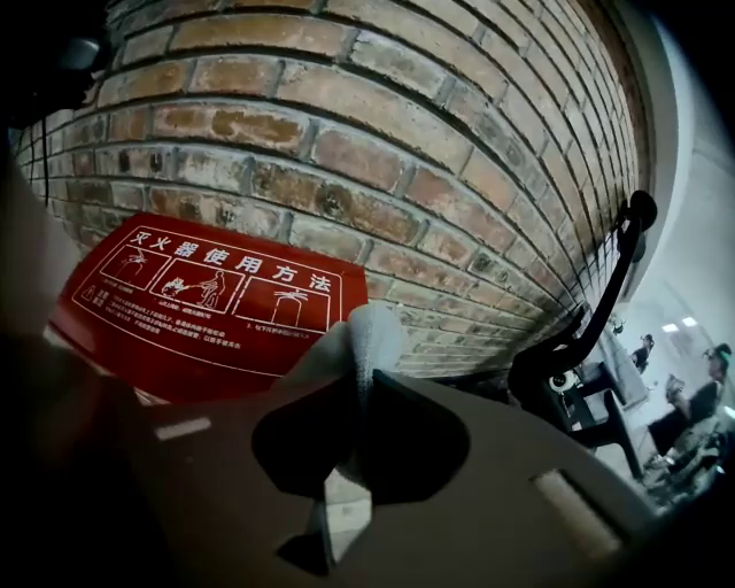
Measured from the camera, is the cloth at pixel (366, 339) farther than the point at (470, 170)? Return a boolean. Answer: false
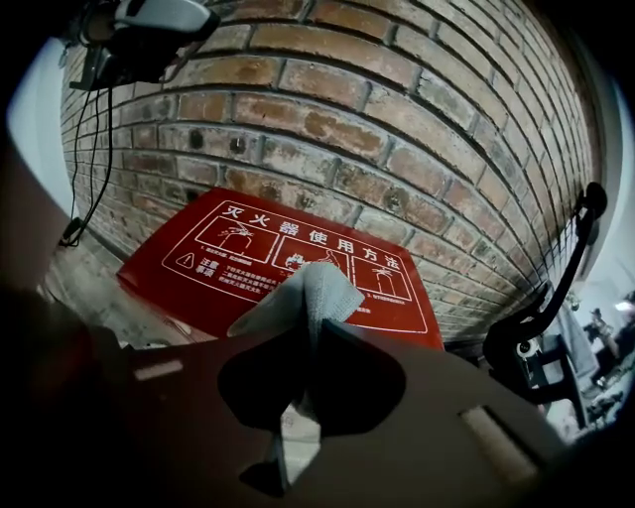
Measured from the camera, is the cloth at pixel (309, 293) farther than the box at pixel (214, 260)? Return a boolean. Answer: false
